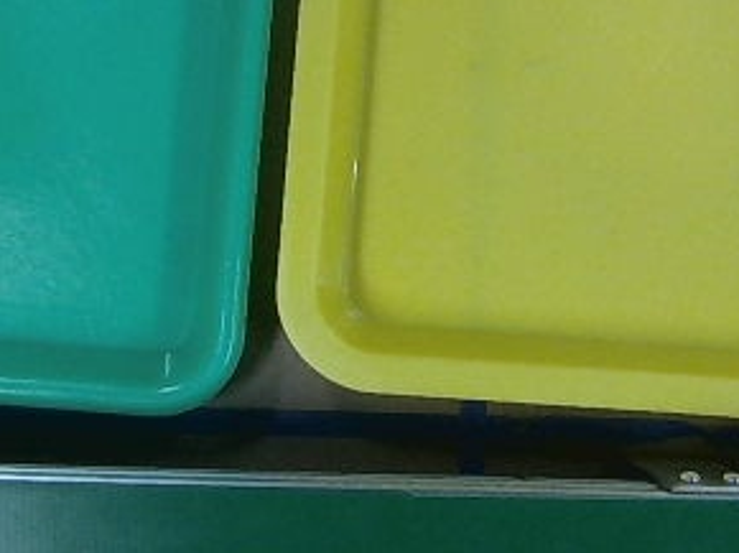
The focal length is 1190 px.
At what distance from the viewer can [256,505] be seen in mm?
387

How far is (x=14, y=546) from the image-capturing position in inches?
15.30

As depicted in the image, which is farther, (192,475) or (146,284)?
(146,284)

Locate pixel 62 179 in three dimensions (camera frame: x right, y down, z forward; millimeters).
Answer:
(-112, -36, 449)

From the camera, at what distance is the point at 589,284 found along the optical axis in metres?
0.45

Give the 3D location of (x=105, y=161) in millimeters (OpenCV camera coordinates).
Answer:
(-97, -43, 449)

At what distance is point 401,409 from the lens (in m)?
0.45

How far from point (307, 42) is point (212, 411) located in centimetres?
14.1

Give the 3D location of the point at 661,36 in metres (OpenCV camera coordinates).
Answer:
(0.113, -0.093, 0.449)

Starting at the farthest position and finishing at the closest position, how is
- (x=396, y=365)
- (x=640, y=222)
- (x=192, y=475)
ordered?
(x=640, y=222)
(x=396, y=365)
(x=192, y=475)

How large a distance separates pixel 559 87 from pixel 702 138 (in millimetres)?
59

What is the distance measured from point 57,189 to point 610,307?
211mm

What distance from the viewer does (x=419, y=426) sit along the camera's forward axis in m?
0.45

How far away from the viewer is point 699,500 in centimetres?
38.6

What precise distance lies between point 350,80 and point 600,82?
97mm

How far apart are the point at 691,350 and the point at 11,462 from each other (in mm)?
245

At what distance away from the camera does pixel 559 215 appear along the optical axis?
1.477 feet

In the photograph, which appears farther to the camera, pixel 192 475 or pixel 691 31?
pixel 691 31

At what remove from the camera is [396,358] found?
42.4cm

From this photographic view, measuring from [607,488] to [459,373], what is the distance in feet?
0.22

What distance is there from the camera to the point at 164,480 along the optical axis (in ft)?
1.27

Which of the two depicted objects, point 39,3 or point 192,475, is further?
point 39,3

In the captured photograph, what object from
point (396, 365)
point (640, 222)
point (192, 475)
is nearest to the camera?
point (192, 475)
